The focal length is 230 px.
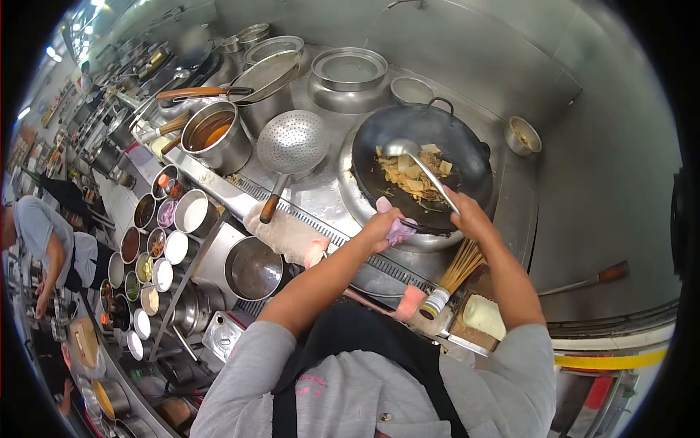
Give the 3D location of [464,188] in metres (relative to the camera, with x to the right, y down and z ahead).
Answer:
(0.376, -0.114, 0.633)

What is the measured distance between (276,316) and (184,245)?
508mm

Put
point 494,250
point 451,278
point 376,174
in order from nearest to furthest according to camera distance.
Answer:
point 494,250 < point 451,278 < point 376,174

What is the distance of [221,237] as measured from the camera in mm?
1254

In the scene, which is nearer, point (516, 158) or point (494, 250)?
point (494, 250)

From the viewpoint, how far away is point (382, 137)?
0.642 metres

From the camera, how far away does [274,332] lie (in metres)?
0.287

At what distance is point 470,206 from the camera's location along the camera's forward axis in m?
0.440

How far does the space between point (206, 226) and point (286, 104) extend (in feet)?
1.757

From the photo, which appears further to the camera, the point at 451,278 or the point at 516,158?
the point at 516,158

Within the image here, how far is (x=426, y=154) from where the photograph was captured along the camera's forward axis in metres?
0.685

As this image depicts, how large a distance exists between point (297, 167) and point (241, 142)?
0.245 m

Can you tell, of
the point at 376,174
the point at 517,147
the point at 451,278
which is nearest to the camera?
the point at 451,278

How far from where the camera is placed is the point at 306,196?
73.8cm

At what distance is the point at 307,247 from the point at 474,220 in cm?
43.9

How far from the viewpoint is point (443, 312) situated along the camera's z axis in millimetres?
564

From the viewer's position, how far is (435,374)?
0.214 metres

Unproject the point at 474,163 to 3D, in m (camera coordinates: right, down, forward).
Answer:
(0.424, -0.199, 0.630)

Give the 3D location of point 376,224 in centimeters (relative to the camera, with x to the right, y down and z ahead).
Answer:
(6.3, 0.1, 46.8)

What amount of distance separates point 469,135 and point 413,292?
544 millimetres

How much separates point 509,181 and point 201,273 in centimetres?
166.7

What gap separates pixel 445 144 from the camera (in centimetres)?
68.3
